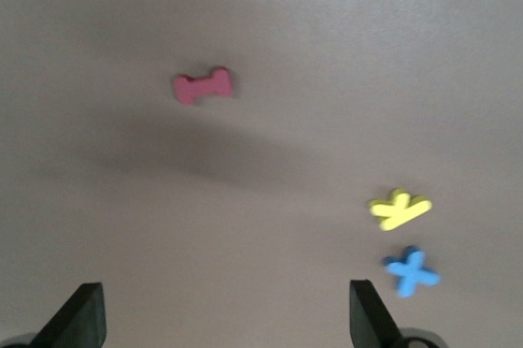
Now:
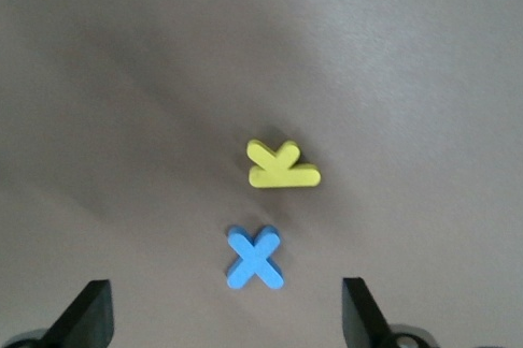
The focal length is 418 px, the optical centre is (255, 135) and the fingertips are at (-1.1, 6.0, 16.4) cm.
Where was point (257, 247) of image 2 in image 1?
[410, 264]
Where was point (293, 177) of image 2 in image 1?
[412, 212]
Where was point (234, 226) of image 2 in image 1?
[386, 258]
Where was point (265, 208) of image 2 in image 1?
[401, 237]
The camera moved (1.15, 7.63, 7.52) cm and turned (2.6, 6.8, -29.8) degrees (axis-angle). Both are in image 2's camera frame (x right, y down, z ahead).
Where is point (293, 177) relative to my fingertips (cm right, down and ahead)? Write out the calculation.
Match in image 1: (412, 212)
Lens distortion: small
Corrected for the turn = (412, 212) rotated by (-2.6, -6.8, 29.8) degrees = (299, 283)
Disparity in y = 283 − 177 = 106 px
Pixels from centre = 283 − 135 = 148 px
Depth = (focal length × move down − pixels from centre × move ahead) / disparity = (418 × 7.63 − 148 × 7.52) / 106 = (3189.34 − 1112.96) / 106 = 2076.38 / 106 = 19.6 cm
Right of the camera = (x − centre x) × depth / focal length = (293 − 255) × 19.6 / 418 = 1.8 cm
Down from the camera = (y − centre y) × depth / focal length = (177 − 135) × 19.6 / 418 = 2.0 cm
Offset = (right, down, depth) − fingertips = (1.8, 2.0, 19.6) − (-1.1, 6.0, 16.4) = (2.9, -4.0, 3.2) cm
Between the fingers? no
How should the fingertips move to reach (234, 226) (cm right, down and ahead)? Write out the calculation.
Match in image 1: (386, 258)
Lens distortion: small
Corrected for the turn = (386, 258) rotated by (-2.6, -6.8, 29.8) degrees = (255, 312)
Disparity in y = 312 − 226 = 86 px
Pixels from centre = 312 − 135 = 177 px
Depth = (focal length × move down − pixels from centre × move ahead) / disparity = (418 × 7.63 − 177 × 7.52) / 86 = (3189.34 − 1331.04) / 86 = 1858.3 / 86 = 21.6 cm
Right of the camera = (x − centre x) × depth / focal length = (234 − 255) × 21.6 / 418 = -1.1 cm
Down from the camera = (y − centre y) × depth / focal length = (226 − 135) × 21.6 / 418 = 4.7 cm
Offset = (right, down, depth) − fingertips = (-1.1, 4.7, 21.6) − (-1.1, 6.0, 16.4) = (0.0, -1.3, 5.2) cm
Between the fingers? no
